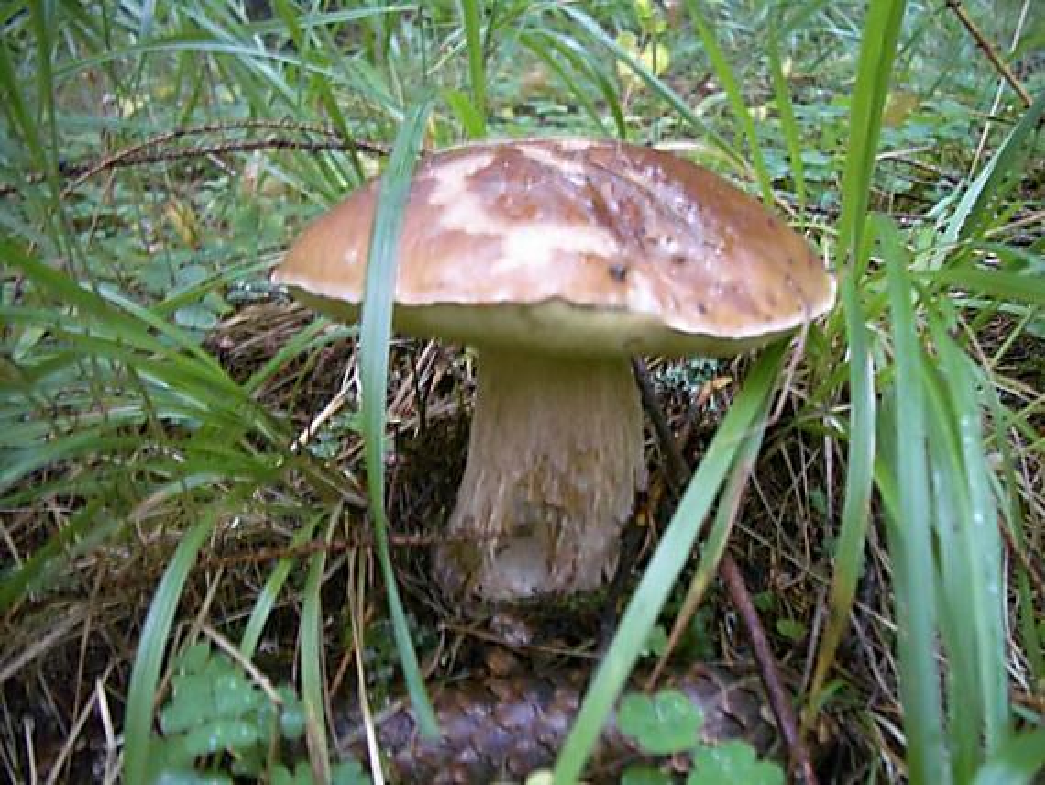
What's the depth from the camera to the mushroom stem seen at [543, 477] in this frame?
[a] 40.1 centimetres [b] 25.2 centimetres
a
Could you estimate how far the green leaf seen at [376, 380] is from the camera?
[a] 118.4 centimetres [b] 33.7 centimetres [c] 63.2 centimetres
b
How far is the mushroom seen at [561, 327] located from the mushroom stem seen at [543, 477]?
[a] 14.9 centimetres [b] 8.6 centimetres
b
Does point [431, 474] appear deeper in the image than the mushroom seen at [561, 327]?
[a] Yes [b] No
a
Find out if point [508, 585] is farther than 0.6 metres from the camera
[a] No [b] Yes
a
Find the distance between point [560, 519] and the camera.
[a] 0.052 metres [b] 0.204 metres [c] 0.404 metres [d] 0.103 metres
c
